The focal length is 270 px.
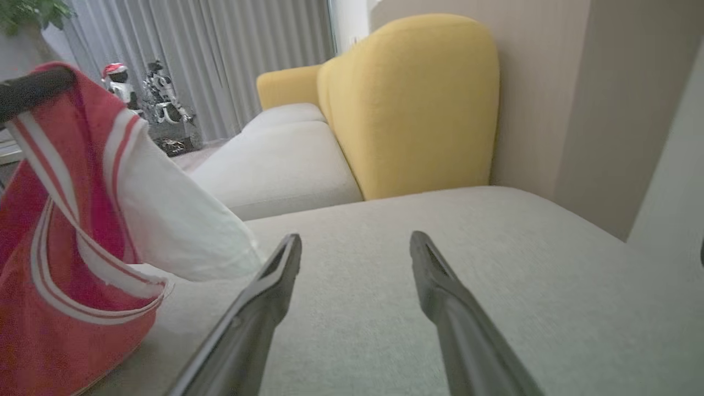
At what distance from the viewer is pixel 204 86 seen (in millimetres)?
3330

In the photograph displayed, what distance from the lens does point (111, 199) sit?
184mm

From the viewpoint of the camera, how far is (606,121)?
1.540 ft

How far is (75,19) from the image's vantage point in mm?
2806

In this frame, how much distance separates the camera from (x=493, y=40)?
540 mm

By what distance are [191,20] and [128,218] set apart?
401.1 cm

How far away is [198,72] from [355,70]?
353.1 centimetres

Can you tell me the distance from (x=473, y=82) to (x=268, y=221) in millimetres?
498

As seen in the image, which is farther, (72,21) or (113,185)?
(72,21)

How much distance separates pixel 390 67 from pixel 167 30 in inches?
150.47

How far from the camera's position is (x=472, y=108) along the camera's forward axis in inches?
22.64

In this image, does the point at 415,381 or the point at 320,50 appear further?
the point at 320,50

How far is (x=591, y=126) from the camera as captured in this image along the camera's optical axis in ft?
1.543

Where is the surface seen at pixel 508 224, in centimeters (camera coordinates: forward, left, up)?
(37.7, -21.9, -0.6)

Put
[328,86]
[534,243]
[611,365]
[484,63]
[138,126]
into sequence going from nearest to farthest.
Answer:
1. [138,126]
2. [611,365]
3. [534,243]
4. [484,63]
5. [328,86]

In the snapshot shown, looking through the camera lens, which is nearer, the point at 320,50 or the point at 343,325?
the point at 343,325

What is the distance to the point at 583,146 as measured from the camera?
0.486 metres

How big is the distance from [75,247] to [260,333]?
18.6 centimetres

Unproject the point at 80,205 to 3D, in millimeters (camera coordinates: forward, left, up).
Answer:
(167, 174, 9)

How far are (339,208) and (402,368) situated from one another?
0.325 meters

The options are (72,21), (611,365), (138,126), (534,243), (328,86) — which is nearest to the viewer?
(138,126)

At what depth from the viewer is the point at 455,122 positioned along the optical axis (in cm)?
58.4

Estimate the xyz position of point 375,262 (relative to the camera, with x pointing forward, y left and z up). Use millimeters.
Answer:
(328, -29, -52)
